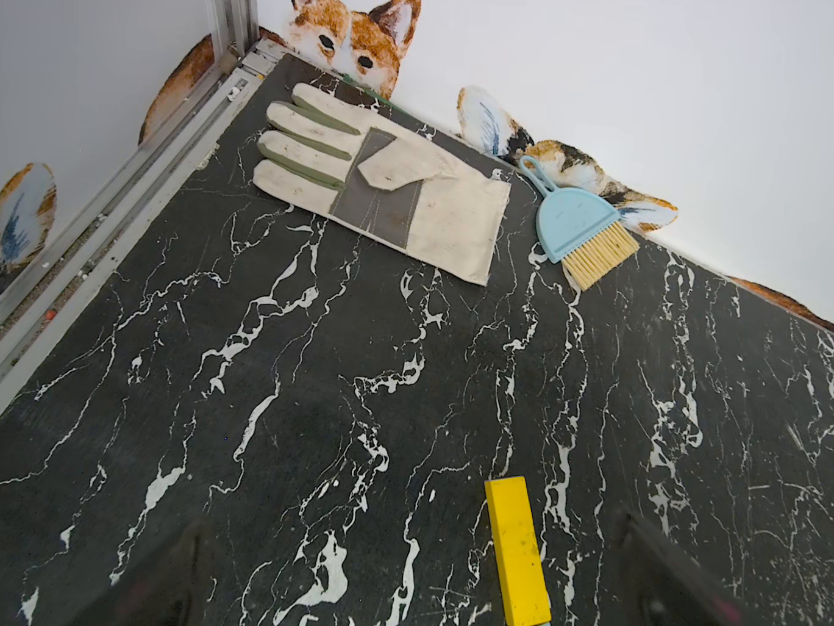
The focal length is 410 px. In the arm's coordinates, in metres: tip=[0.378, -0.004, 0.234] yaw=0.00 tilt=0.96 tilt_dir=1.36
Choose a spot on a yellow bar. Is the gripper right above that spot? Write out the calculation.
Yellow bar: at (517, 551)
Where the gripper would land: (326, 528)
Error right in the picture ≈ 0.137 m
Error up in the picture ≈ -0.015 m
Picture right, in the arm's axes = (cos(yaw), sin(yaw)) = (cos(0.00), sin(0.00)) = (1.000, 0.000)
Picture up, in the arm's axes = (-sin(yaw), cos(yaw)) = (0.000, 1.000)
Move = error right × picture right + error up × picture up = 0.137 × (1.000, 0.000) + (-0.015) × (0.000, 1.000) = (0.137, -0.015) m
Target = tip + move = (0.378, -0.004) + (0.137, -0.015) = (0.515, -0.019) m
Length of the move = √(0.137² + (-0.015)²) = 0.138 m
Lined up (within 0.02 m)? 0.138 ≥ 0.02, so no
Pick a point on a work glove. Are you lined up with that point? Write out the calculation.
Work glove: at (346, 165)
Where the gripper would land: (326, 528)
Error right in the picture ≈ -0.010 m, ignoring height (the point only appears right of the landing spot because of the viewpoint)
Error up in the picture ≈ 0.300 m
Picture right, in the arm's axes = (cos(yaw), sin(yaw)) = (cos(0.00), sin(0.00)) = (1.000, 0.000)
Picture up, in the arm's axes = (-sin(yaw), cos(yaw)) = (0.000, 1.000)
Move = error right × picture right + error up × picture up = -0.010 × (1.000, 0.000) + 0.300 × (0.000, 1.000) = (-0.010, 0.300) m
Target = tip + move = (0.378, -0.004) + (-0.010, 0.300) = (0.368, 0.296) m
Length of the move = √((-0.010)² + 0.300²) = 0.300 m
Lined up (within 0.02 m)? 0.300 ≥ 0.02, so no
